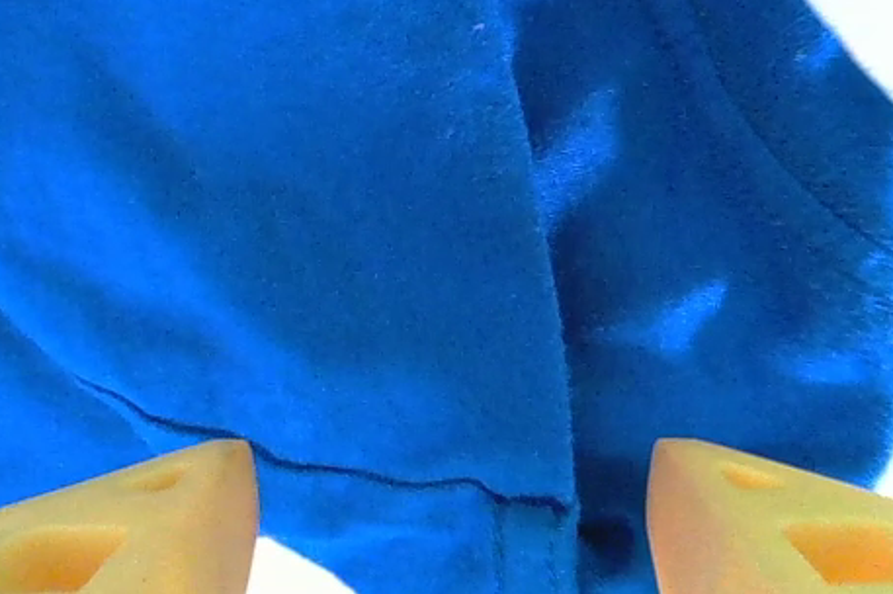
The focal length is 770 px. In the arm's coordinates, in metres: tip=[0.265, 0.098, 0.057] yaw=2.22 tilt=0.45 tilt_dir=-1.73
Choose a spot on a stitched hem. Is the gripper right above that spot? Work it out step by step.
Stitched hem: at (534, 571)
Where the gripper would land: (507, 394)
Gap right in the picture ≈ 0.005 m
Gap up in the picture ≈ -0.029 m
Picture right, in the arm's axes = (cos(yaw), sin(yaw)) = (cos(2.22), sin(2.22)) = (-0.605, 0.797)
Picture up, in the arm's axes = (-sin(yaw), cos(yaw)) = (-0.797, -0.605)
Move = gap right * picture right + gap up * picture up = 0.005 * (-0.605, 0.797) + (-0.029) * (-0.797, -0.605) = (0.020, 0.022) m
Goal = tip + move = (0.265, 0.098) + (0.020, 0.022) = (0.285, 0.120) m
Length of the move = sqrt(0.020^2 + 0.022^2) = 0.030 m
Lined up (within 0.02 m)? 0.030 >= 0.02, so no
